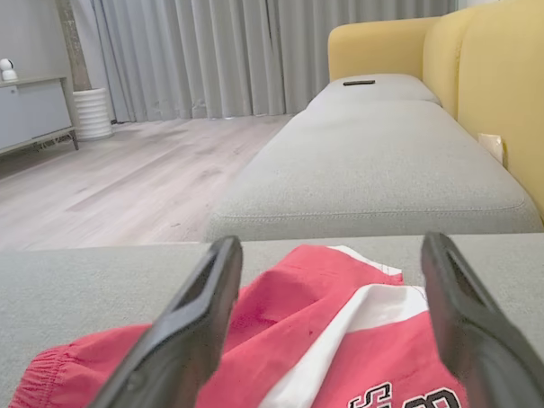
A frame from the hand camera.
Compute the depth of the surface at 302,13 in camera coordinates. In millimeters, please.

3692 millimeters

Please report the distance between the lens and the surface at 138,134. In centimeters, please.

363.8 centimeters

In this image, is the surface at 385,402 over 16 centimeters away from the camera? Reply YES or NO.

YES

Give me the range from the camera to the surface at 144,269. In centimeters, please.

48.0 centimeters

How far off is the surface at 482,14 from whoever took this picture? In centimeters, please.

133.1 centimeters

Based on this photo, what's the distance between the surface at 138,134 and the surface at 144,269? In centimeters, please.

334.2 centimeters

